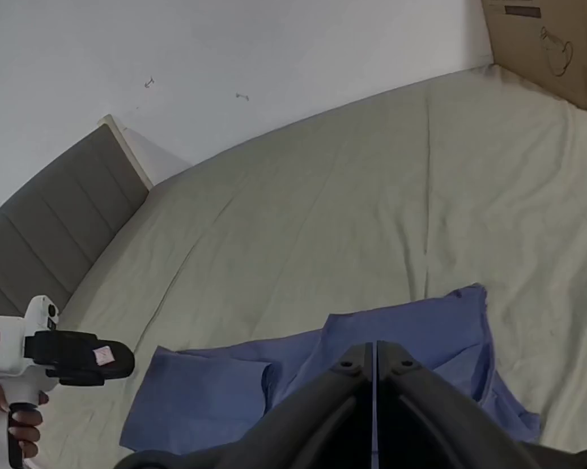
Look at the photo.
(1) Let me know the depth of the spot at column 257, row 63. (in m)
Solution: 1.037 m, roughly.
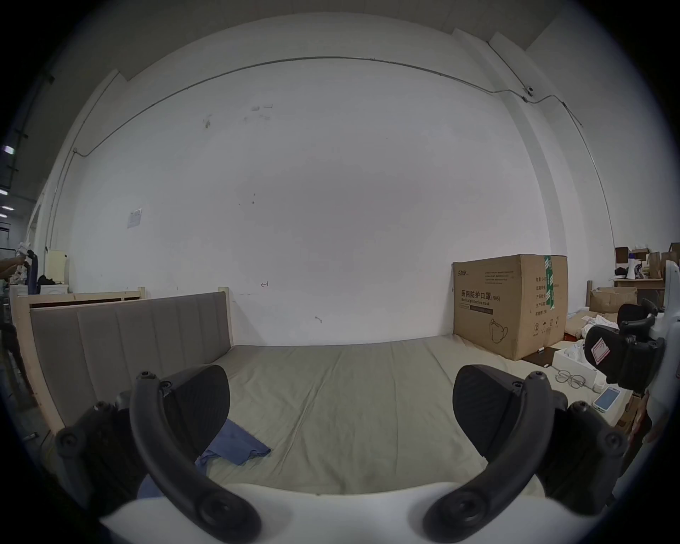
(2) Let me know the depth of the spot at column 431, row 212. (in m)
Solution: 1.255 m, roughly.
